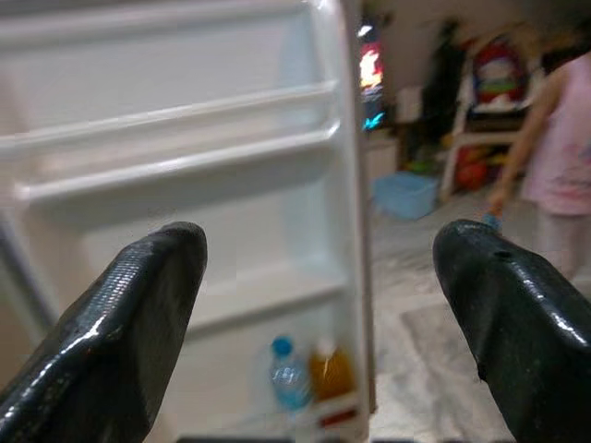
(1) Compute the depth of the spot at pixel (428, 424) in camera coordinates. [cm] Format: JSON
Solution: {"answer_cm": 92.8}
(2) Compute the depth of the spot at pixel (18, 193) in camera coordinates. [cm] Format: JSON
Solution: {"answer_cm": 38.1}
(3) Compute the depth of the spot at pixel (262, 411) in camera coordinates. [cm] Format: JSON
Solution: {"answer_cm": 60.8}
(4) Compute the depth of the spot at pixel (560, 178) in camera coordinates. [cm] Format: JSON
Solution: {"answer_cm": 102.6}
